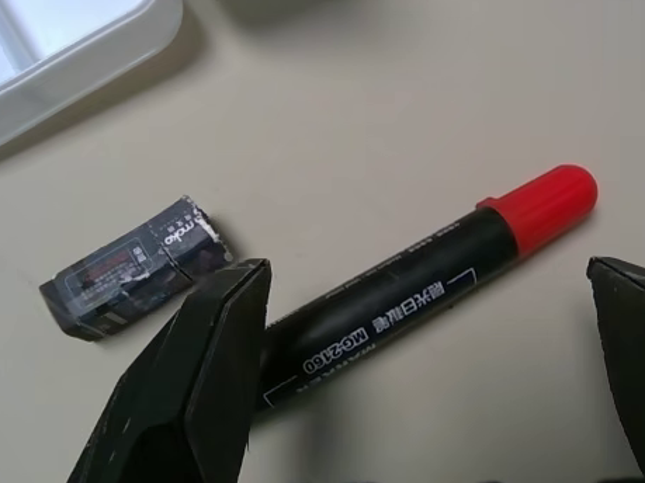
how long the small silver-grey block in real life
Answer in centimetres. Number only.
4.4
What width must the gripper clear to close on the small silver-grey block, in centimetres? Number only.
2.1
